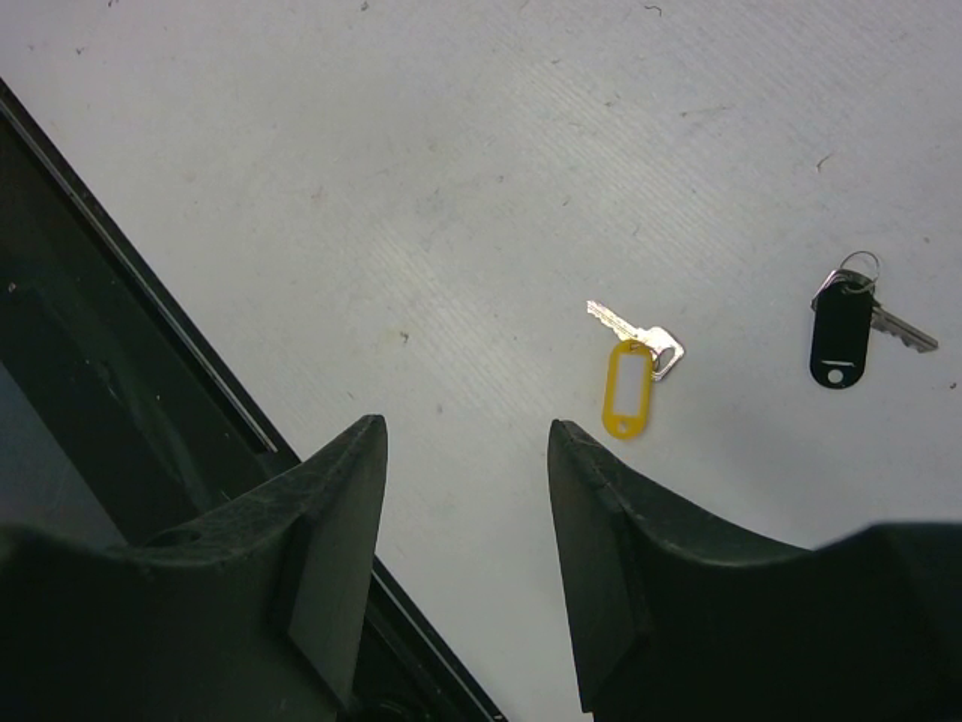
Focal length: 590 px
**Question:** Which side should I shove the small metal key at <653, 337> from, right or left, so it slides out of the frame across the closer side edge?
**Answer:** Left.

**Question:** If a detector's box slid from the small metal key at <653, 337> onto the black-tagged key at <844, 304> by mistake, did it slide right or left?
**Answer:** Right.

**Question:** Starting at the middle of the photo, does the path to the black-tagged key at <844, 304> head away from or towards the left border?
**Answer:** Away from.

